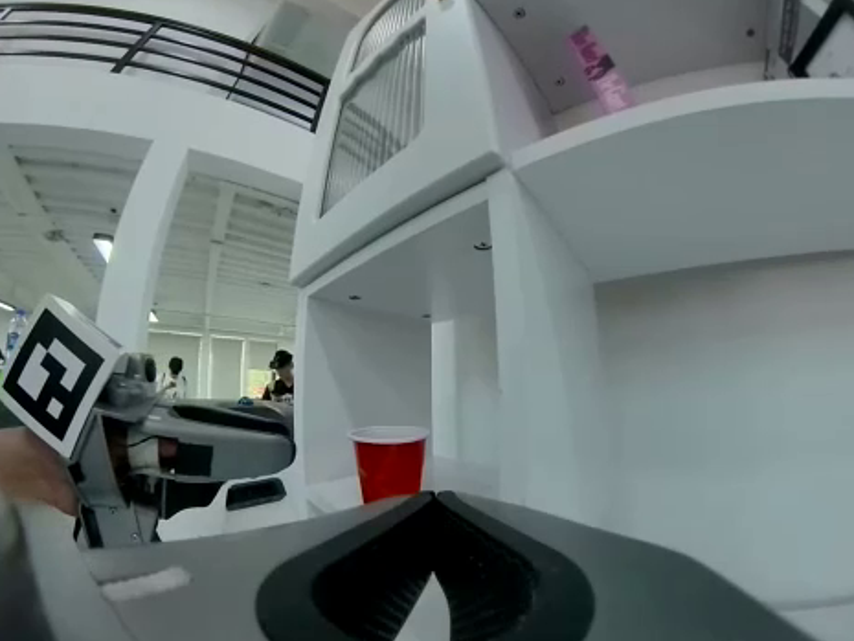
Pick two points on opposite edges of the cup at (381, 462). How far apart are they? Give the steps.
Actual size ~ 5.7 cm
Edge pixels: (357, 467), (424, 455)
Size in pixels = sqrt((424 - 357)**2 + (467 - 455)**2) = 68 px
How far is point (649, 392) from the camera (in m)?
0.30
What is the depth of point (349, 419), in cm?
34.4
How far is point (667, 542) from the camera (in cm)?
26.3
